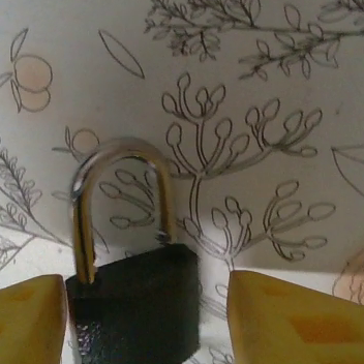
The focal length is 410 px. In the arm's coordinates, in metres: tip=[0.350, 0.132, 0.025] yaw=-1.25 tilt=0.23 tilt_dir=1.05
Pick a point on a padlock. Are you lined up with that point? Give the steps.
Padlock: pixel (133, 305)
Spot straight below the gripper: (146, 292)
Gap right in the picture ≈ -0.002 m
Gap up in the picture ≈ 0.000 m
Picture right, in the arm's axes = (cos(yaw), sin(yaw)) = (cos(-1.25), sin(-1.25)) = (0.315, -0.949)
Picture up, in the arm's axes = (-sin(yaw), cos(yaw)) = (0.949, 0.315)
Move = gap right * picture right + gap up * picture up = -0.002 * (0.315, -0.949) + 0.000 * (0.949, 0.315) = (-0.001, 0.002) m
Target = tip + move = (0.350, 0.132) + (-0.001, 0.002) = (0.349, 0.134) m
Length of the move = sqrt((-0.001)^2 + 0.002^2) = 0.002 m
Lined up (within 0.02 m)? 0.002 < 0.02, so yes
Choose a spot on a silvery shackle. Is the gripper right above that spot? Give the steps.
Silvery shackle: pixel (118, 191)
Spot straight below the gripper: (146, 292)
Gap right in the picture ≈ -0.008 m
Gap up in the picture ≈ 0.021 m
Picture right, in the arm's axes = (cos(yaw), sin(yaw)) = (cos(-1.25), sin(-1.25)) = (0.315, -0.949)
Picture up, in the arm's axes = (-sin(yaw), cos(yaw)) = (0.949, 0.315)
Move = gap right * picture right + gap up * picture up = -0.008 * (0.315, -0.949) + 0.021 * (0.949, 0.315) = (0.017, 0.014) m
Target = tip + move = (0.350, 0.132) + (0.017, 0.014) = (0.367, 0.146) m
Length of the move = sqrt(0.017^2 + 0.014^2) = 0.022 m
Lined up (within 0.02 m)? 0.022 >= 0.02, so no
